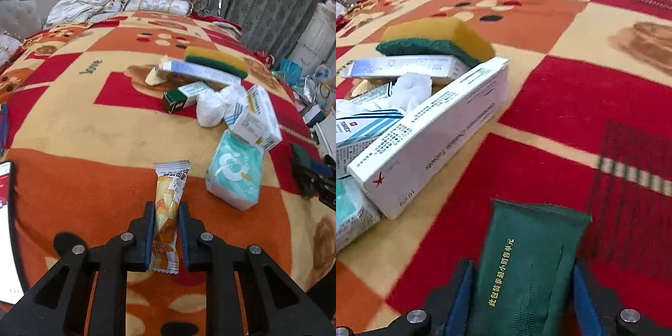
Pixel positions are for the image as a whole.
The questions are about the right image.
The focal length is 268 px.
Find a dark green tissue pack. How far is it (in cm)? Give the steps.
Pixel: (523, 288)
Endpoints: (474, 283), (566, 303)
Apparent span = sqrt((566 - 474)^2 + (303 - 283)^2) = 94 px
True span: about 3.8 cm
Distance = focal length * true span / apparent span = 268 * 3.8 / 94 = 10.8 cm
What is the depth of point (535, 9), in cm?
34.2
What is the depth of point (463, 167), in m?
0.17
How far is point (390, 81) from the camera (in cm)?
19.9
